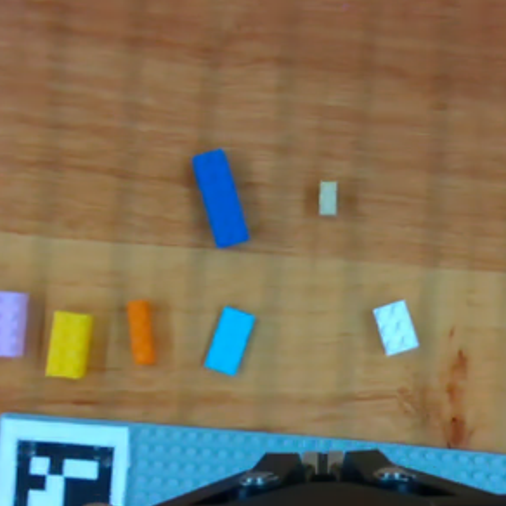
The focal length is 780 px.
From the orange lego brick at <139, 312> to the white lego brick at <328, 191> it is 11.3 centimeters.
